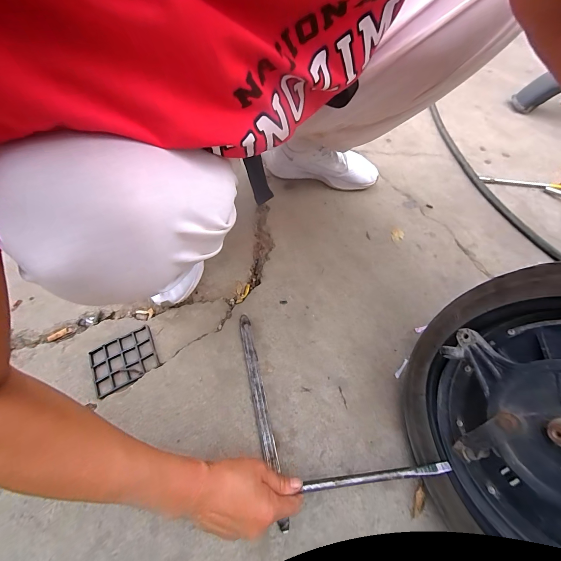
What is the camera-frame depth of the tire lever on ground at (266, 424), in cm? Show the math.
Opposite edges: (241, 315), (285, 533)
Physical size parallel to the image plane ≈ 33.0 cm
Apparent size = √((285 - 241)² + (533 - 315)²) = 222 px
Focal length ≈ 290 px
Distance from the camera = focal length · physical size / apparent size = 290 · 33.0 / 222 = 43.1 cm
